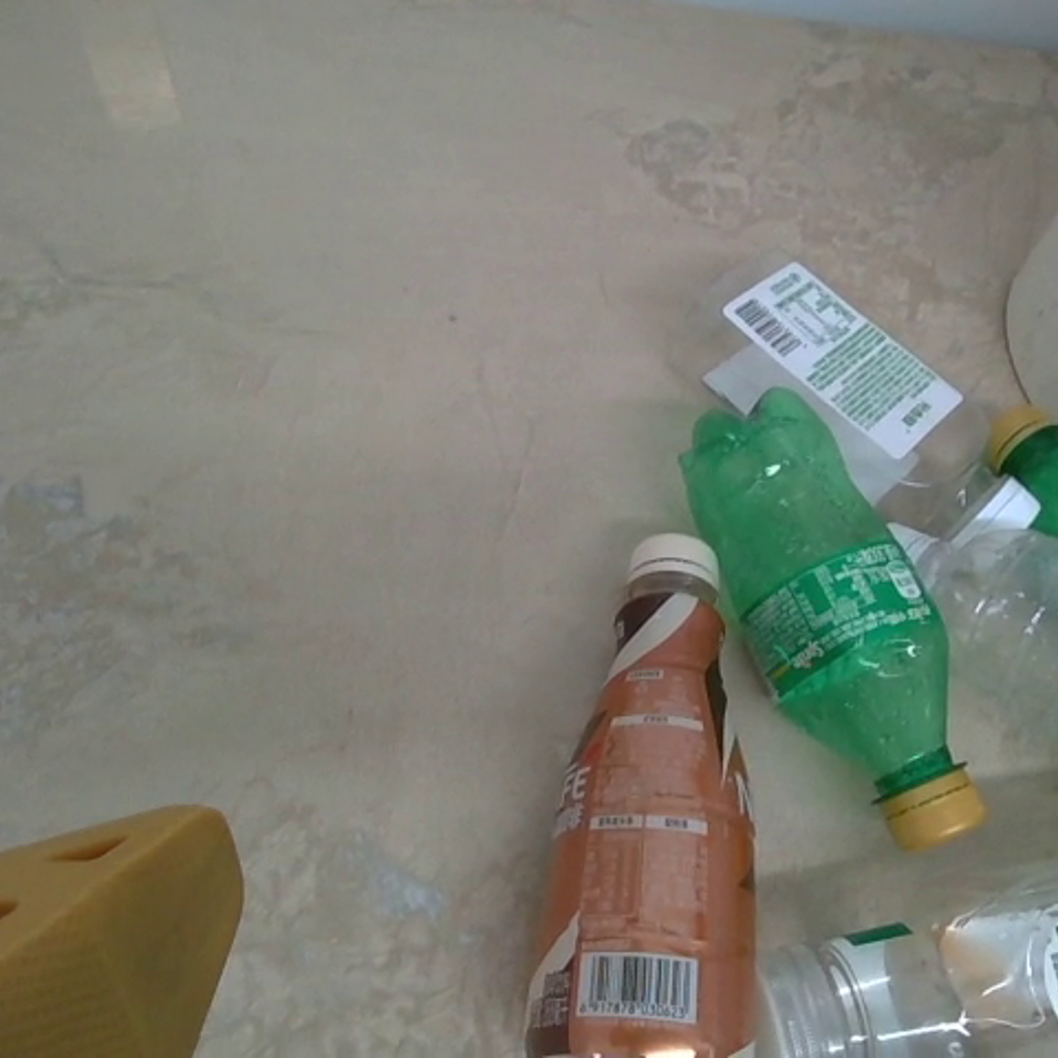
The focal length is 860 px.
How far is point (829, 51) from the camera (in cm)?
53.5
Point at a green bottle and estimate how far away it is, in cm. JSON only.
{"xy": [840, 622], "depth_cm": 26.5}
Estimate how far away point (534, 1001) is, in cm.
21.1
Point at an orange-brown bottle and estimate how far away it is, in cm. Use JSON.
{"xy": [644, 975], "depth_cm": 19.9}
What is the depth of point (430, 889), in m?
0.258
